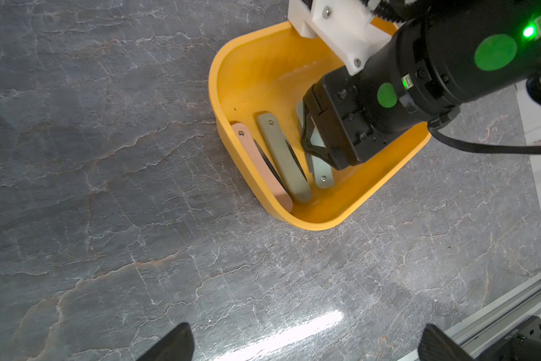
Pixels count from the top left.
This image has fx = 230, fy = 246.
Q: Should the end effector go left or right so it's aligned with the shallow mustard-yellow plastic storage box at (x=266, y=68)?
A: left
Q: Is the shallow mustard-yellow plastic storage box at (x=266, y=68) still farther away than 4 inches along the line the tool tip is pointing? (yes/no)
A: yes
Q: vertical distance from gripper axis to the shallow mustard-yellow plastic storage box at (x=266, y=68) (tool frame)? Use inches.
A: up by 3.8 inches
